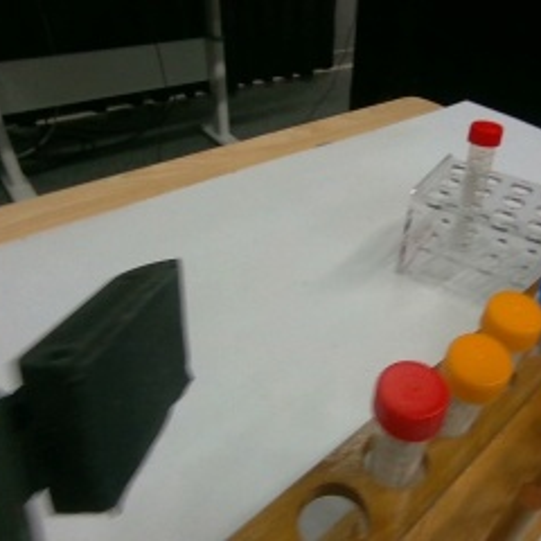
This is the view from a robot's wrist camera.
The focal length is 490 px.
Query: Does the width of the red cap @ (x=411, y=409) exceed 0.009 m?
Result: Yes
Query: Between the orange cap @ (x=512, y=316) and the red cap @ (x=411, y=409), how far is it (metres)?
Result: 0.062 m
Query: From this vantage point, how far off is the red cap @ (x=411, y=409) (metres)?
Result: 0.131 m
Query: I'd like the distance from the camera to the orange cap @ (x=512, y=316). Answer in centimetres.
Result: 17.2 cm
